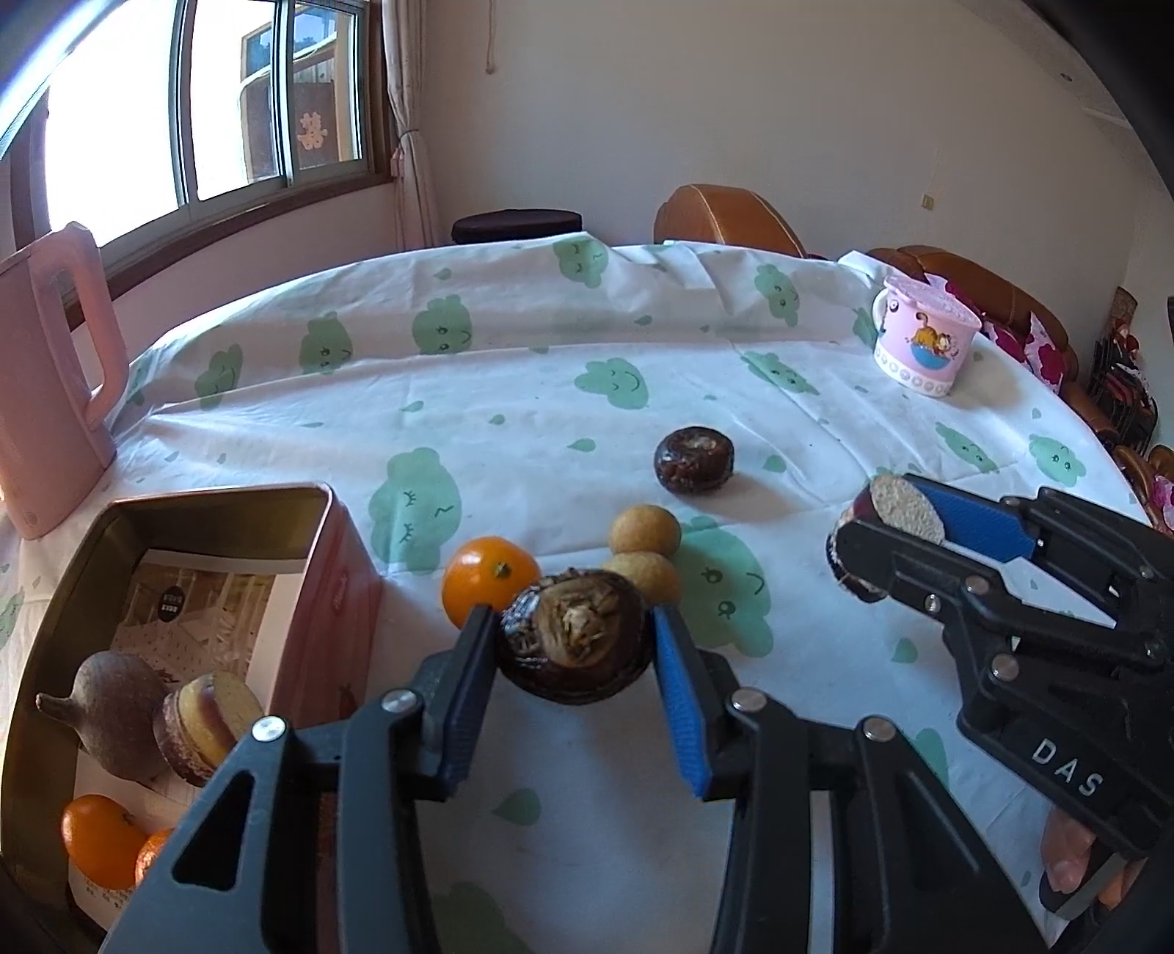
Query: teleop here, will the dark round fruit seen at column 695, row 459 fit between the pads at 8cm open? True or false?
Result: True
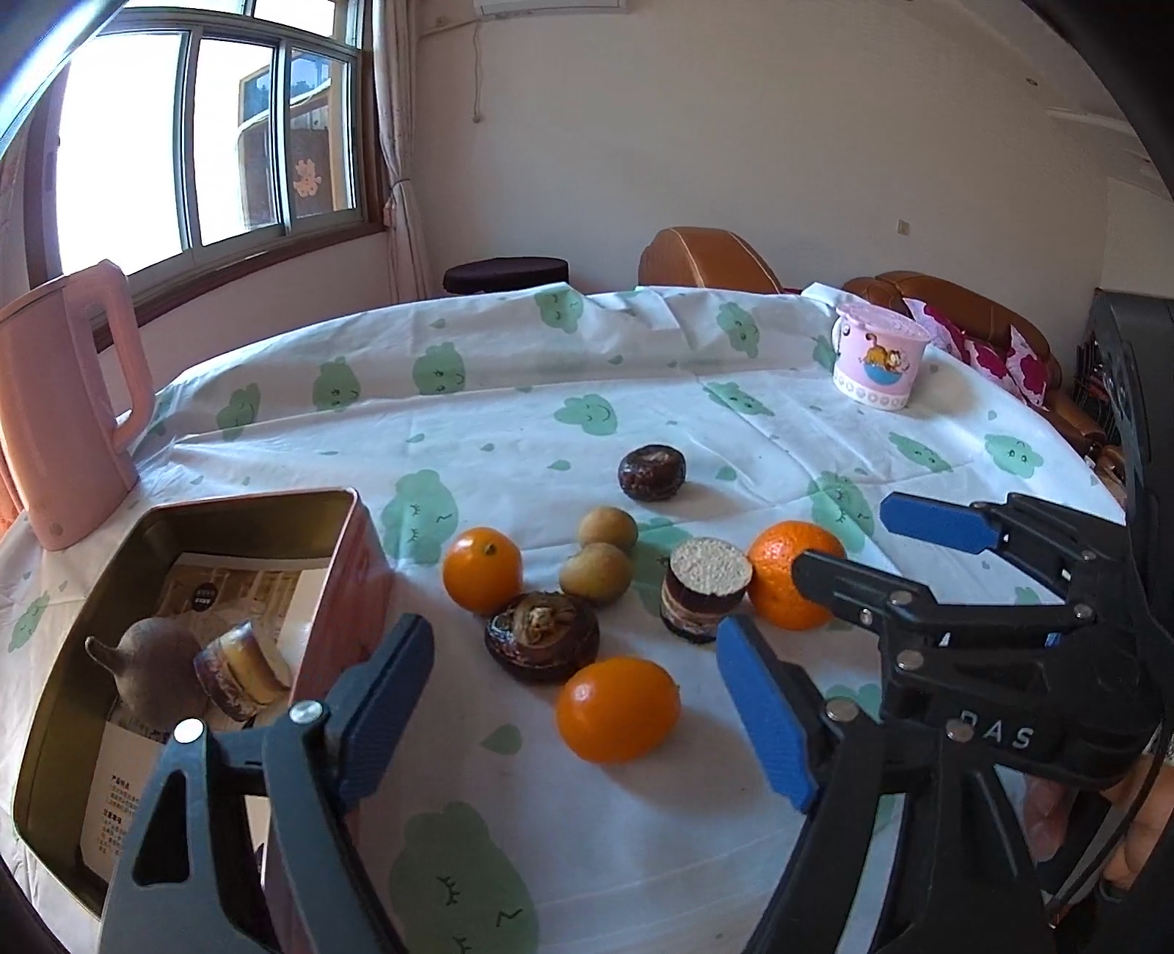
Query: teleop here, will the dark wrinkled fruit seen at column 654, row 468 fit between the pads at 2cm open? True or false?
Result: False
